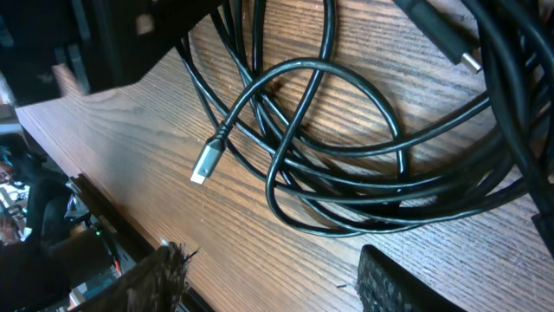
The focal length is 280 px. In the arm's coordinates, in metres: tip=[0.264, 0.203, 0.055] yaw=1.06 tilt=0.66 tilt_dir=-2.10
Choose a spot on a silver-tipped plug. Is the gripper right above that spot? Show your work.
Silver-tipped plug: at (214, 146)
Spot straight below the gripper: (345, 190)
Error right in the picture ≈ -0.074 m
Error up in the picture ≈ 0.009 m
Picture right, in the arm's axes = (cos(yaw), sin(yaw)) = (cos(1.06), sin(1.06)) = (0.489, 0.872)
Picture up, in the arm's axes = (-sin(yaw), cos(yaw)) = (-0.872, 0.489)
Move = error right × picture right + error up × picture up = -0.074 × (0.489, 0.872) + 0.009 × (-0.872, 0.489) = (-0.044, -0.060) m
Goal = tip + move = (0.264, 0.203) + (-0.044, -0.060) = (0.220, 0.143) m
Length of the move = √((-0.044)² + (-0.060)²) = 0.074 m
Lined up (within 0.02 m)? 0.074 ≥ 0.02, so no
